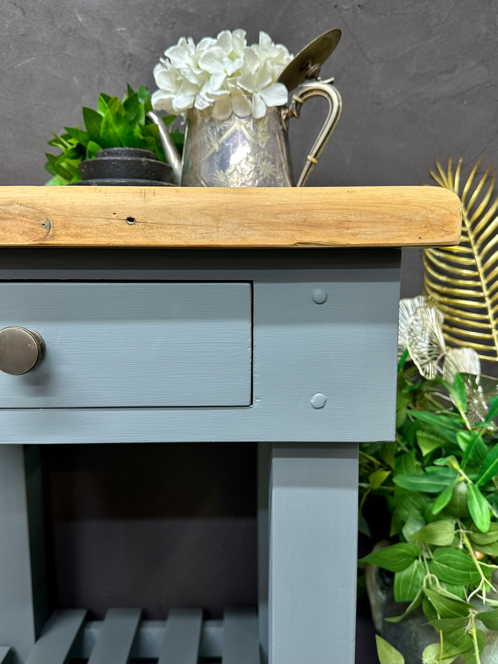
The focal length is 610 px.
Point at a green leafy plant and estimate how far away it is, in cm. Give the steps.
Position in the image: (108, 133)
Opposite edges: (45, 164), (175, 116)
Span in the image = √((175 - 45)² + (164 - 116)²) = 139 px
True span ≈ 15.1 cm
Depth = focal length · true span / span in the image = 610 · 15.1 / 139 = 66.3 cm
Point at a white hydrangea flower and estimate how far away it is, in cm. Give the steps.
Position in the image: (221, 76)
Opposite edges: (156, 81), (284, 69)
Span in the image = √((284 - 156)² + (81 - 69)²) = 129 px
True span ≈ 12.4 cm
Depth = focal length · true span / span in the image = 610 · 12.4 / 129 = 58.6 cm
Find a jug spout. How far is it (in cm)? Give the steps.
Position in the image: (169, 149)
Opposite edges: (152, 111), (181, 182)
Span in the image = √((181 - 152)² + (182 - 111)²) = 77 px
True span ≈ 8.3 cm
Depth = focal length · true span / span in the image = 610 · 8.3 / 77 = 65.8 cm
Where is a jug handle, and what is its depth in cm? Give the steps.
Position in the image: (327, 125)
Opposite edges: (303, 186), (318, 79)
Span in the image = √((318 - 303)² + (186 - 79)²) = 108 px
True span ≈ 10.4 cm
Depth = focal length · true span / span in the image = 610 · 10.4 / 108 = 58.7 cm
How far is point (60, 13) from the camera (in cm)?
81.2
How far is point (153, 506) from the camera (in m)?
0.904
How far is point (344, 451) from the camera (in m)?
0.507
